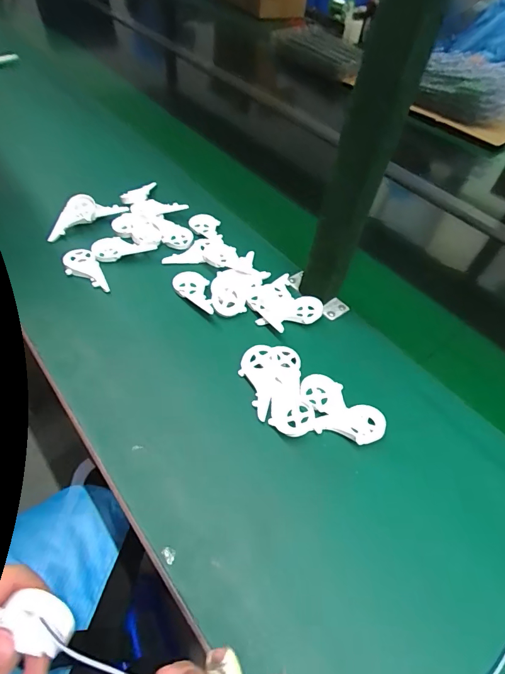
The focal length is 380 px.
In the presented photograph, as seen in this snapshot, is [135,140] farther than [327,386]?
Yes

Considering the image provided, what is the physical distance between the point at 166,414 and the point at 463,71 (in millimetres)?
1218

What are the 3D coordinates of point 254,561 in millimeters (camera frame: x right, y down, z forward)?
(1, 208, 352)

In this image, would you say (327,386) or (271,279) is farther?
(271,279)

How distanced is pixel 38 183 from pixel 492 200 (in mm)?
1277

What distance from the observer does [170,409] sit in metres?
0.43

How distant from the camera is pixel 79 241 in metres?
0.58

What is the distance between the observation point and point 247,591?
13.24 inches

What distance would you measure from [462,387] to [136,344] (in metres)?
0.46

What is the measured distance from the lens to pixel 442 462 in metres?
0.42

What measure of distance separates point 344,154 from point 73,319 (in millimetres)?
387

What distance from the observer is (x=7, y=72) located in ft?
2.98

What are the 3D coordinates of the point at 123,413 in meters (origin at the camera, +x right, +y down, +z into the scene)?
(-0.144, 0.085, 0.423)

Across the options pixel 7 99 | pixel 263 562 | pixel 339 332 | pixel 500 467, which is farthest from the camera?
pixel 7 99

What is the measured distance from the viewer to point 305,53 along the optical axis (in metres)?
1.24

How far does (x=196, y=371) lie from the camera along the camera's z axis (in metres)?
0.47

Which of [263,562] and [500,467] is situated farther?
[500,467]

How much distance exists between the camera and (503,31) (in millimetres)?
1308

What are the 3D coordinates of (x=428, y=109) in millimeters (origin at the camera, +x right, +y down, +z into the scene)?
(498, -643, 1075)

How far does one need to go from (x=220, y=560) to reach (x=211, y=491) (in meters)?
0.06

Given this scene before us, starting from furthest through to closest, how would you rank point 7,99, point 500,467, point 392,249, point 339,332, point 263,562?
point 392,249
point 7,99
point 339,332
point 500,467
point 263,562

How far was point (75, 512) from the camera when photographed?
21.18 inches

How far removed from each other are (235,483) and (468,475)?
0.26m
